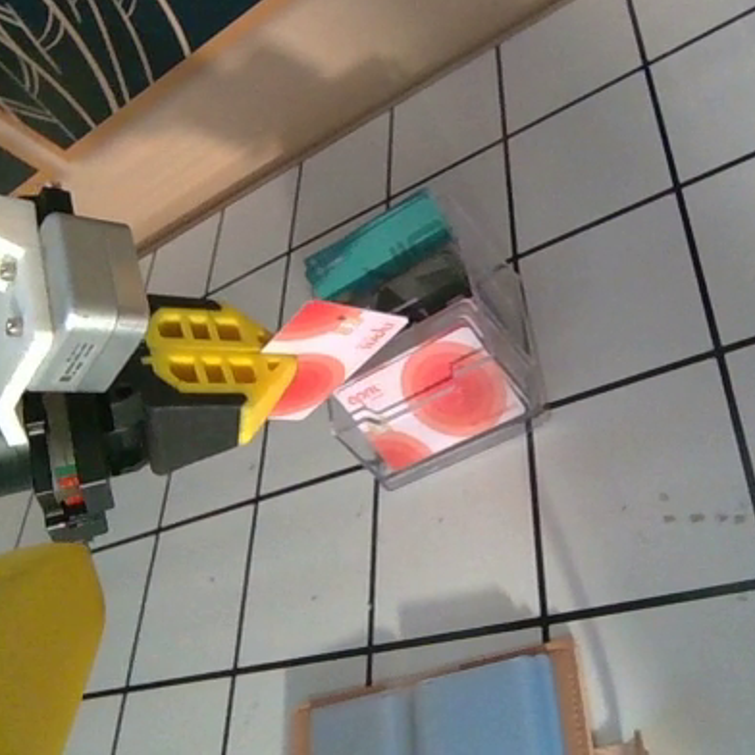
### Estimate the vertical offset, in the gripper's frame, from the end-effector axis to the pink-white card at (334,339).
8.4cm down

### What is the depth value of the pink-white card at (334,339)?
31.7cm

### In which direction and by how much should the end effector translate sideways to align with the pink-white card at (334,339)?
5.2cm left

